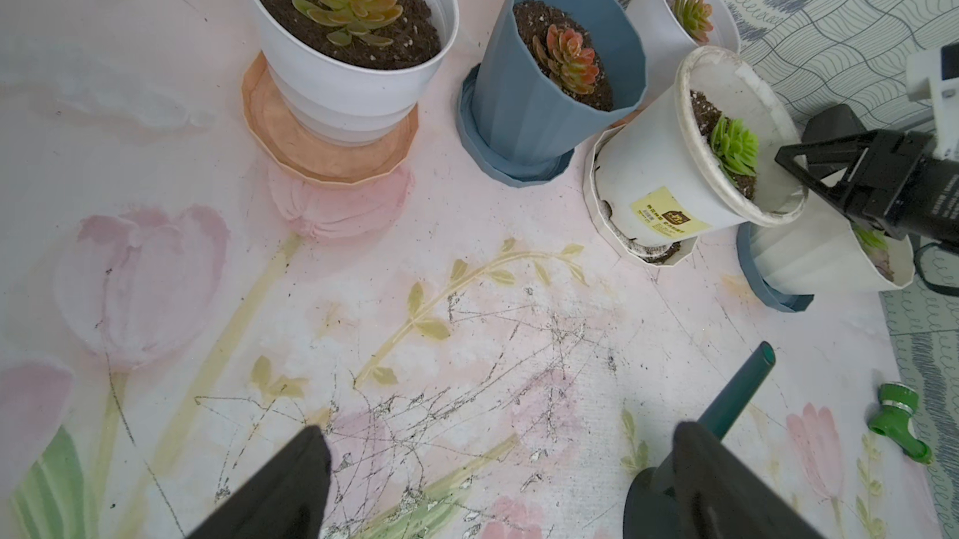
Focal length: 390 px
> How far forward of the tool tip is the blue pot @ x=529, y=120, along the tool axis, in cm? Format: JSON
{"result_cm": 25.7}
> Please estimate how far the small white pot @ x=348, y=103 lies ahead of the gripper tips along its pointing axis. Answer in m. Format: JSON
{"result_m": 0.195}
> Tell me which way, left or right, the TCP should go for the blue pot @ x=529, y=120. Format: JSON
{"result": "right"}
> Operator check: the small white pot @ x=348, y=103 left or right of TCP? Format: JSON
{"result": "left"}
